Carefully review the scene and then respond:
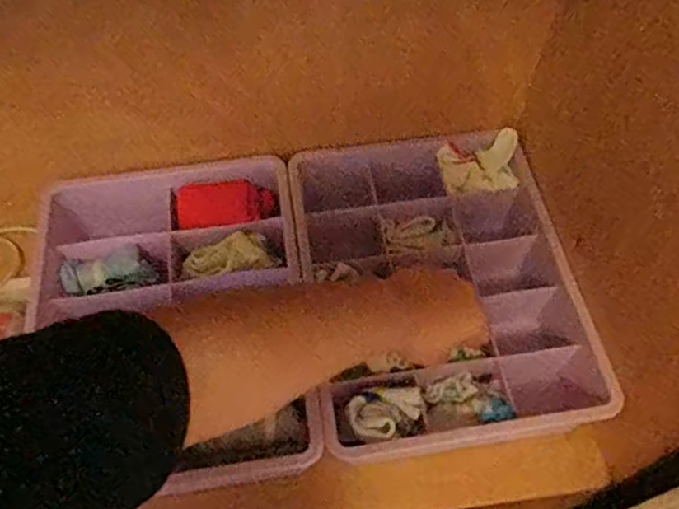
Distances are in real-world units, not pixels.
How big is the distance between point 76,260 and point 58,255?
1.6 centimetres

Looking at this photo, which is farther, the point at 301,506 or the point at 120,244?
the point at 120,244

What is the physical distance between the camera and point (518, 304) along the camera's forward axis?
0.60 meters

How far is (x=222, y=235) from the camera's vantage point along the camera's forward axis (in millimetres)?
592

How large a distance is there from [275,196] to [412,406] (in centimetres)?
24.3

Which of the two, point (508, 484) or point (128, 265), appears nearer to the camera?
point (508, 484)

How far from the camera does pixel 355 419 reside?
485 mm

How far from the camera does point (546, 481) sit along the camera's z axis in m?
0.53

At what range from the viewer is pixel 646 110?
0.58 meters

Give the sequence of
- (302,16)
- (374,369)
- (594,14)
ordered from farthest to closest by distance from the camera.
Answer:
(302,16) → (594,14) → (374,369)

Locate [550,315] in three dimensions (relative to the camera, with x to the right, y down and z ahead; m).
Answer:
(0.203, 0.059, 0.589)

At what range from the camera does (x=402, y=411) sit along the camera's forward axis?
19.73 inches

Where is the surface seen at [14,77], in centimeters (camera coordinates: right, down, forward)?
(-29.4, -16.0, 55.2)

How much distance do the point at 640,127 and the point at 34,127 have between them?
595 mm

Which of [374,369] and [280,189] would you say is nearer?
[374,369]

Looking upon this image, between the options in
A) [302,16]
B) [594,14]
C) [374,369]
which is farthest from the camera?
[302,16]

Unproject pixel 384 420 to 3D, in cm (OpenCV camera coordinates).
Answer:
(3.6, 13.1, 48.3)

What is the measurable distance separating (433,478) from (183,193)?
0.36m

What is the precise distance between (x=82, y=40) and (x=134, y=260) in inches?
8.23

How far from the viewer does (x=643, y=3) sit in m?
0.55

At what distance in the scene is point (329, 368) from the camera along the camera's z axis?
20.20 inches

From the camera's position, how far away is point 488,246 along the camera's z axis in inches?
22.29

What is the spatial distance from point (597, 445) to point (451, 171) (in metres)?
0.29
